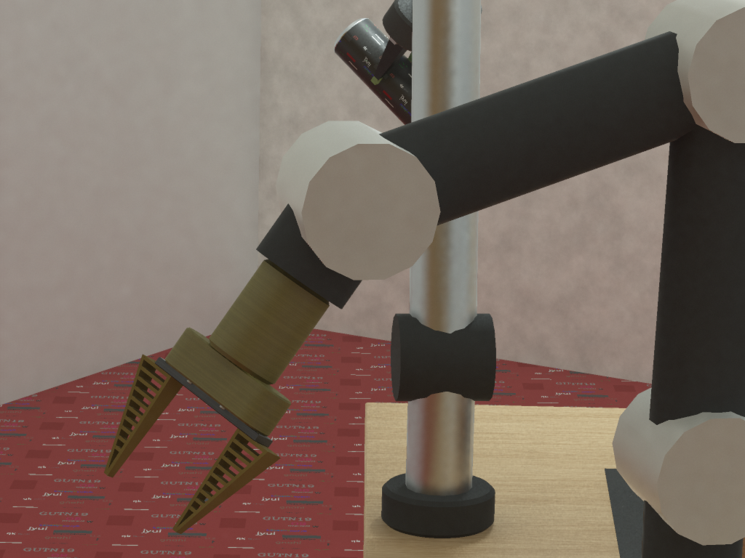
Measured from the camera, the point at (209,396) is 5 feet away.
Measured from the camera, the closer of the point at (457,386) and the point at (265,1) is the point at (457,386).
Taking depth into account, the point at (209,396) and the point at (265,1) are 13 feet apart.
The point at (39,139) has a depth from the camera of 16 feet.
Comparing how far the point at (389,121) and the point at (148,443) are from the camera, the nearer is the point at (148,443).
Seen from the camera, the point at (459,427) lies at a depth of 7 feet.
